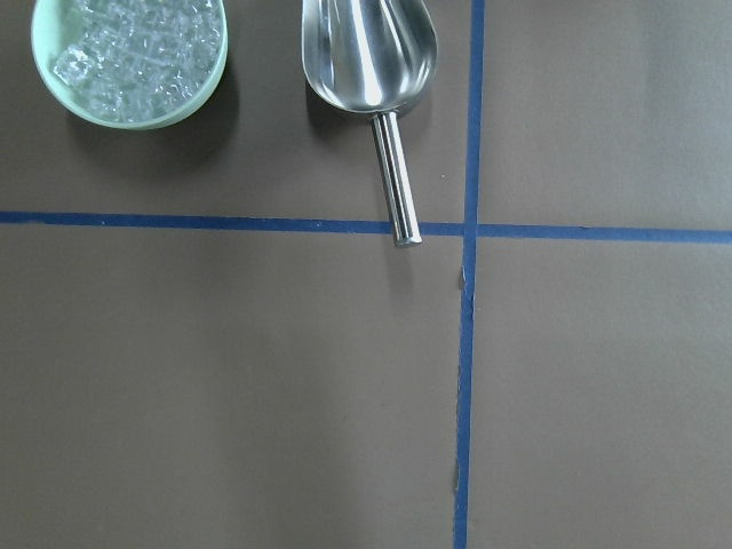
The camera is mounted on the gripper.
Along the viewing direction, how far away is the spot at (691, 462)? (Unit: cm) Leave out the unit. 40.5
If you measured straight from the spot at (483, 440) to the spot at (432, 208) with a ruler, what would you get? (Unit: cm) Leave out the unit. 18.4
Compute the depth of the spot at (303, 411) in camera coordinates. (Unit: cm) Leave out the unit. 41.1
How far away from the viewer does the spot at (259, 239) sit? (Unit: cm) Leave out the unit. 41.3
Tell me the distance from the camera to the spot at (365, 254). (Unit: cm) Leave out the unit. 41.1
